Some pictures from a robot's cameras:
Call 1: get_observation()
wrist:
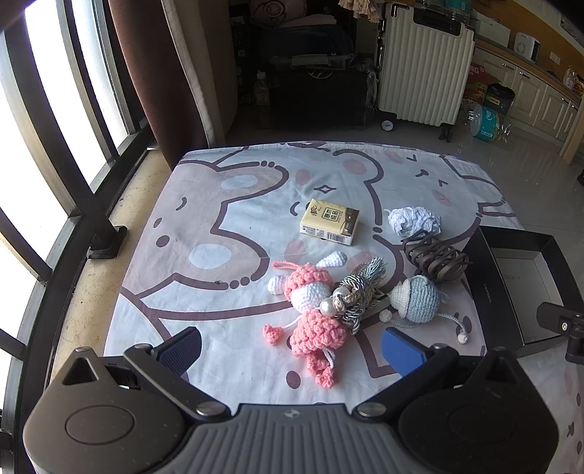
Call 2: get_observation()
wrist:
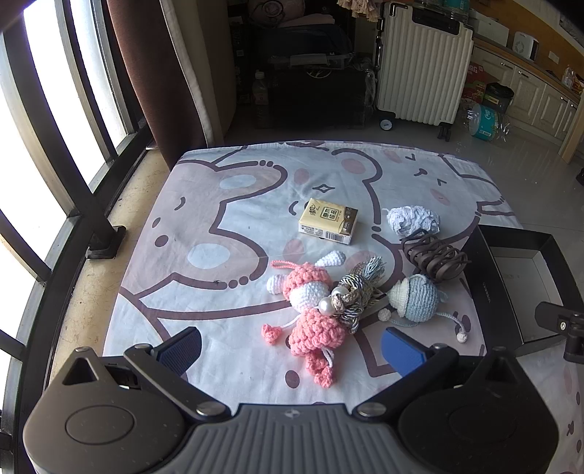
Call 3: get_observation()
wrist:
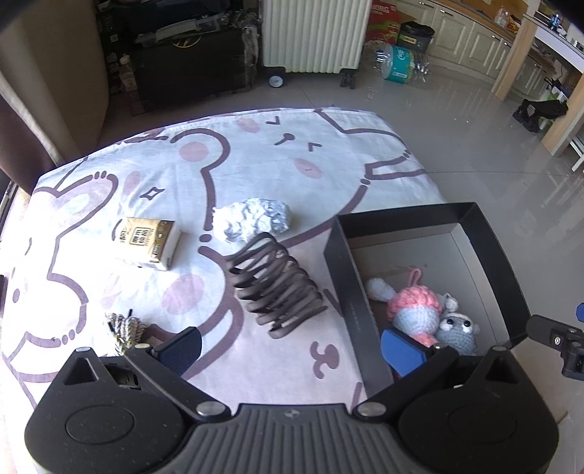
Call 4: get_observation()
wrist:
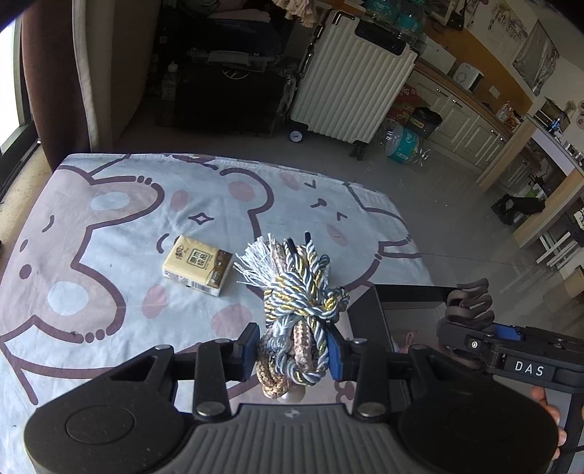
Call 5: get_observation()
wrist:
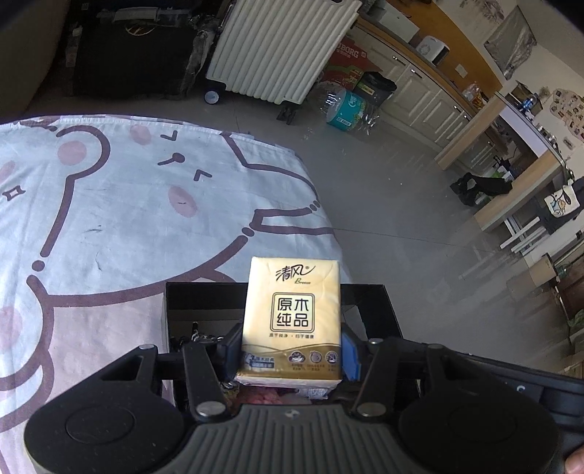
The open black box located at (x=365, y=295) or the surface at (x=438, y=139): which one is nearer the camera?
open black box located at (x=365, y=295)
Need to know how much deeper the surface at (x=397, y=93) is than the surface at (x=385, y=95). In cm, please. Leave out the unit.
23.6
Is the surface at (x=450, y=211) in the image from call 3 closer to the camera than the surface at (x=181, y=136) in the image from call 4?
Yes.
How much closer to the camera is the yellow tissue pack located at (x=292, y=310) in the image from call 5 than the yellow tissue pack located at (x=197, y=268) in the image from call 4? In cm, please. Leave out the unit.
16.6
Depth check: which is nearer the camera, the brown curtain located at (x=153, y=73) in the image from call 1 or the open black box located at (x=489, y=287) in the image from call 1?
open black box
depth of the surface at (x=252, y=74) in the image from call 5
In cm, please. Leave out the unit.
69.0
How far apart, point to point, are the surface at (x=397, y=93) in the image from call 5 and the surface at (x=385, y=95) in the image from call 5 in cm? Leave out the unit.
36.9
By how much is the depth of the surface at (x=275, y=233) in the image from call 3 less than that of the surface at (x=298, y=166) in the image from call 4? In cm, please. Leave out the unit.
57.0
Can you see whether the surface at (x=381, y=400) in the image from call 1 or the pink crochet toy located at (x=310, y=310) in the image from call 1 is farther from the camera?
pink crochet toy located at (x=310, y=310) in the image from call 1
